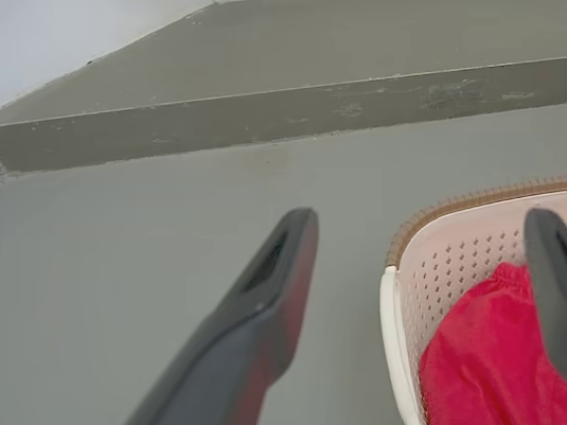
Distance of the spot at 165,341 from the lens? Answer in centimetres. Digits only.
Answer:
53.5
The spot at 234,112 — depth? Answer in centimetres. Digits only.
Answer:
65.7
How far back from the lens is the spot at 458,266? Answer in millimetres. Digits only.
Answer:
433
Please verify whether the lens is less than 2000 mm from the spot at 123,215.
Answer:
yes
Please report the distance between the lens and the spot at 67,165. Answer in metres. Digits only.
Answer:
0.723
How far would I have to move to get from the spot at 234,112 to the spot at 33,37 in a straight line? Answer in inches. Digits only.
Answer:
10.0
